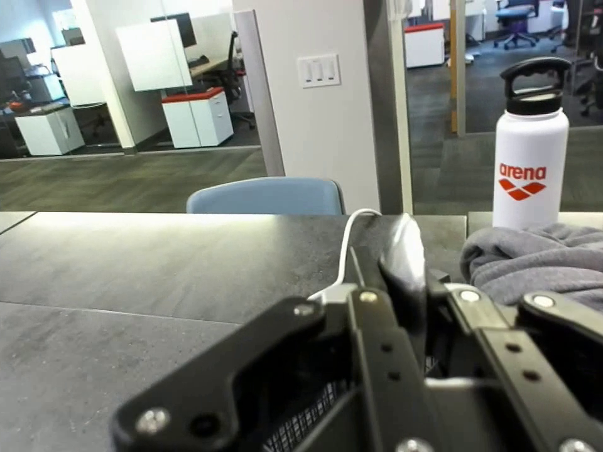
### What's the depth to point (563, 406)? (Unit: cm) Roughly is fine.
Its depth is about 8 cm.

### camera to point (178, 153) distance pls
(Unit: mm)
Looks like 4711 mm.

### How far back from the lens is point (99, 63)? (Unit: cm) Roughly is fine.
I'd estimate 436 cm.

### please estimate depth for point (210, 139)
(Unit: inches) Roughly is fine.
174 in or so.

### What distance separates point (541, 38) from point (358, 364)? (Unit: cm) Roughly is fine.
It's about 614 cm.

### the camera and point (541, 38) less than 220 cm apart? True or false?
False.

